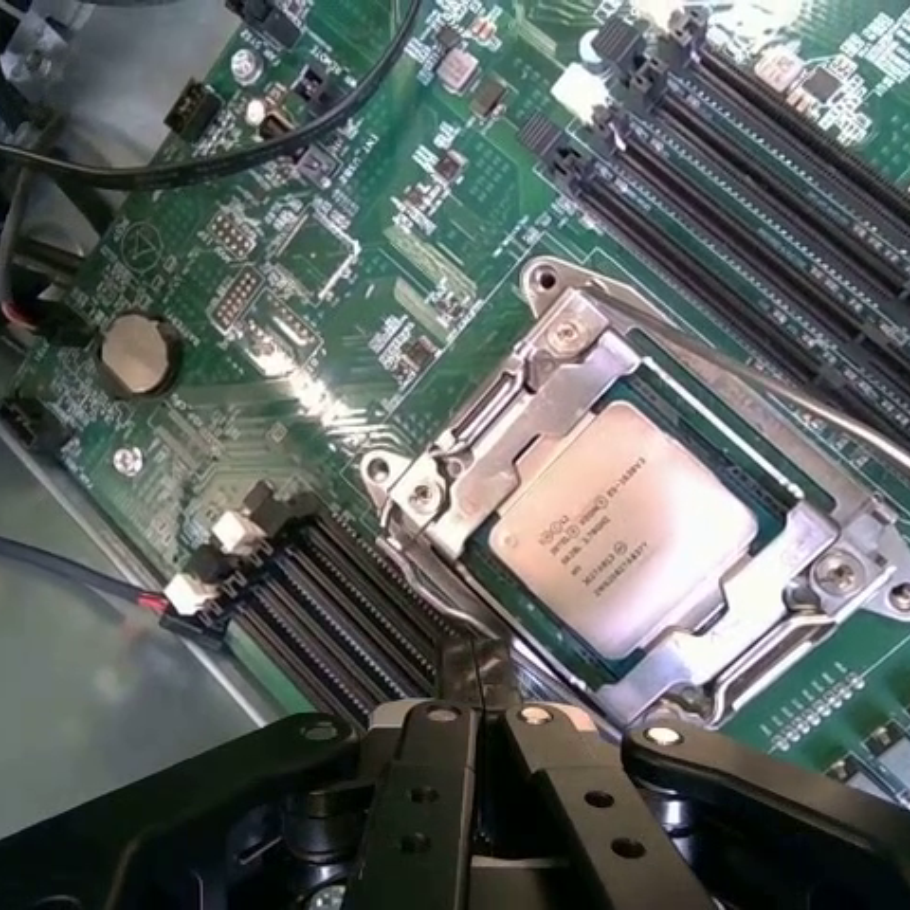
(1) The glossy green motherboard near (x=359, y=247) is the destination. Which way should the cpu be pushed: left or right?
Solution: left
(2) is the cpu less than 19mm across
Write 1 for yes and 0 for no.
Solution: 0
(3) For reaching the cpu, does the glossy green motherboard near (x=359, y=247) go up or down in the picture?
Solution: down
